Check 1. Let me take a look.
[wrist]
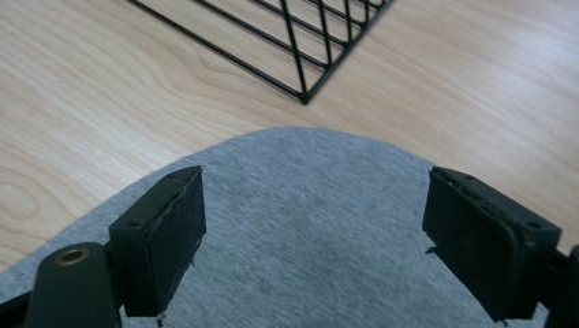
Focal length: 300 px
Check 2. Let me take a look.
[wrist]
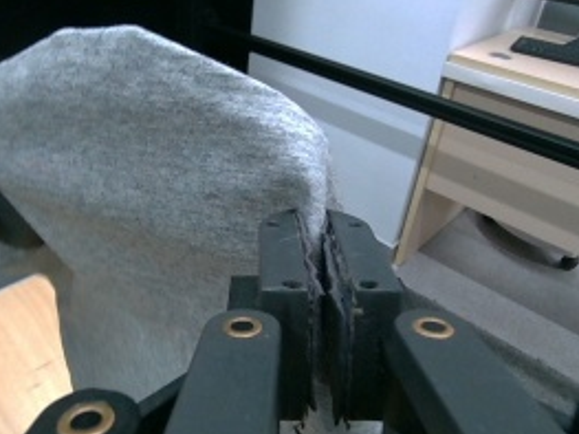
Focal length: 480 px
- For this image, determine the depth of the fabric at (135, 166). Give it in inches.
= 5.3
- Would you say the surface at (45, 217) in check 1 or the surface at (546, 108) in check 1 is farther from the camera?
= surface at (546, 108) in check 1
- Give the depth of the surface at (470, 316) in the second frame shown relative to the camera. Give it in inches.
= 59.3
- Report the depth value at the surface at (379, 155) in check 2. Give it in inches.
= 60.8
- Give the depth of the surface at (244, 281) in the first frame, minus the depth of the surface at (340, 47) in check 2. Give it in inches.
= -53.6
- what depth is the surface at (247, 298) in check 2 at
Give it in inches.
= 3.5
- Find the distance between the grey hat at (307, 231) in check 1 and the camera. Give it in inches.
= 5.5
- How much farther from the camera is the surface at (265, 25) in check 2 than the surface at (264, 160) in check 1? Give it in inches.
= 58.4
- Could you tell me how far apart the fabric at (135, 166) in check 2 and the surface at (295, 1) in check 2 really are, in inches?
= 60.9
